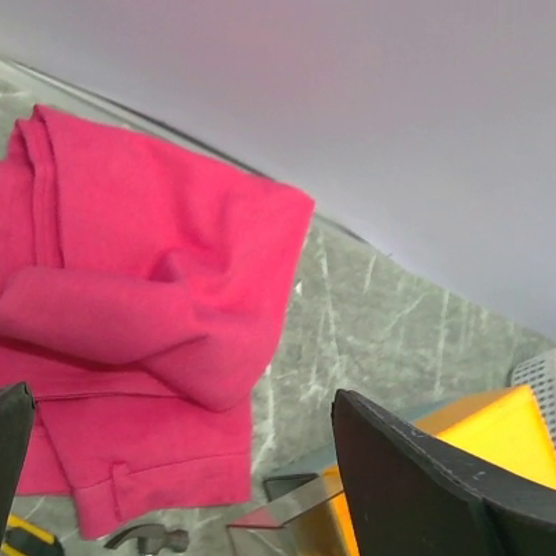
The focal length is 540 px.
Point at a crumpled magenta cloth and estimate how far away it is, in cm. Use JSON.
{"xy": [134, 318], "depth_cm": 37.8}
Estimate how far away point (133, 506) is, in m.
0.41
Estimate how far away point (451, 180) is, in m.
0.57
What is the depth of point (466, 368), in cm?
73.4
